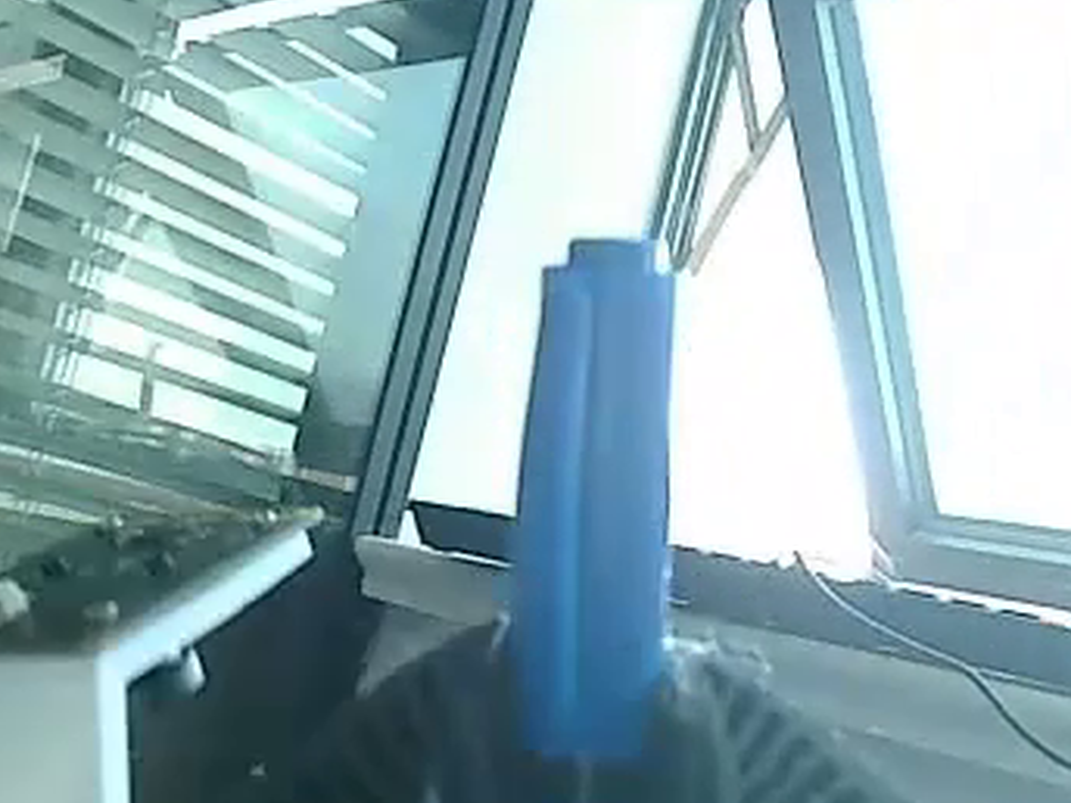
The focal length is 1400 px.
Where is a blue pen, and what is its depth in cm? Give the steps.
Location: (589, 574)
Edges: (516, 692), (656, 696)
Apparent span = √((656 − 516)² + (696 − 692)²) = 140 px
Physical span ≈ 1.2 cm
Distance = focal length × physical span / apparent span = 1400 × 1.2 / 140 = 12.0 cm
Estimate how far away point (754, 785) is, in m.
0.105
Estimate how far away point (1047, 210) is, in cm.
85.4
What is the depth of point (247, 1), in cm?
73.9
